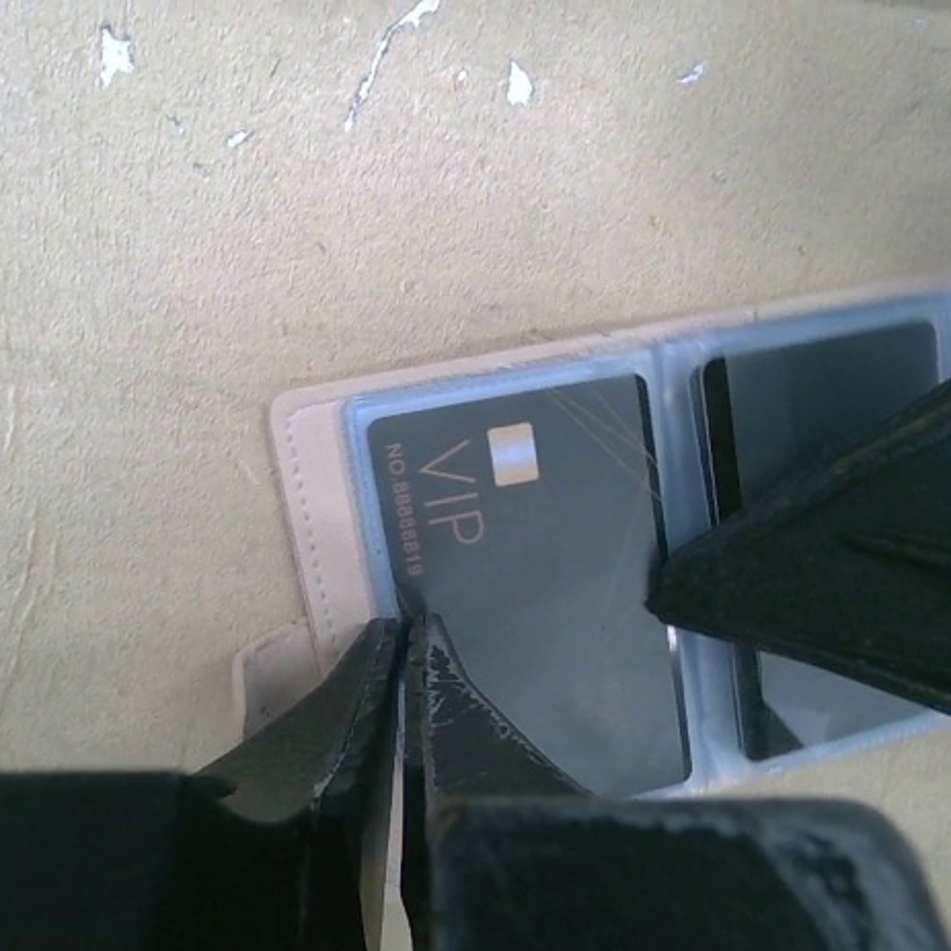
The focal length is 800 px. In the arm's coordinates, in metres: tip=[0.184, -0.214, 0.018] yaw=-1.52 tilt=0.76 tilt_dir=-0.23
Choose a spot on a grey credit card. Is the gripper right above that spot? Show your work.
Grey credit card: pixel (522, 518)
Spot straight below the gripper: (394, 622)
Offset right in the picture ≈ 0.024 m
Offset up in the picture ≈ 0.021 m
Picture right, in the arm's axes = (cos(yaw), sin(yaw)) = (cos(-1.52), sin(-1.52)) = (0.051, -0.999)
Picture up, in the arm's axes = (-sin(yaw), cos(yaw)) = (0.999, 0.051)
Move = offset right · picture right + offset up · picture up = 0.024 · (0.051, -0.999) + 0.021 · (0.999, 0.051) = (0.022, -0.023) m
New position = tip + move = (0.184, -0.214) + (0.022, -0.023) = (0.206, -0.237) m
Distance to move = √(0.022² + (-0.023)²) = 0.032 m
Lined up (within 0.02 m)? 0.032 ≥ 0.02, so no
